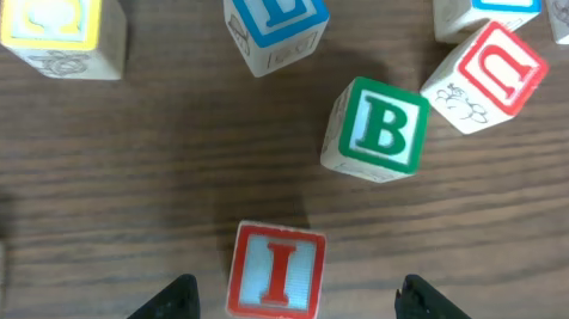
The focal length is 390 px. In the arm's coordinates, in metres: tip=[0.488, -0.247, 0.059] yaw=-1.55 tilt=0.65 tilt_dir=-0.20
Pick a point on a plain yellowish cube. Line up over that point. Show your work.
Plain yellowish cube: pixel (62, 17)
Spot straight below the gripper: (276, 281)
Gap right in the picture ≈ -0.073 m
Gap up in the picture ≈ 0.085 m
Picture right, in the arm's axes = (cos(yaw), sin(yaw)) = (cos(-1.55), sin(-1.55)) = (0.021, -1.000)
Picture up, in the arm's axes = (-sin(yaw), cos(yaw)) = (1.000, 0.021)
Move = gap right × picture right + gap up × picture up = -0.073 × (0.021, -1.000) + 0.085 × (1.000, 0.021) = (0.083, 0.075) m
Goal = tip + move = (0.488, -0.247) + (0.083, 0.075) = (0.571, -0.172) m
Length of the move = √(0.083² + 0.075²) = 0.112 m
Lined up before moving (within 0.02 m)? 0.112 ≥ 0.02, so no
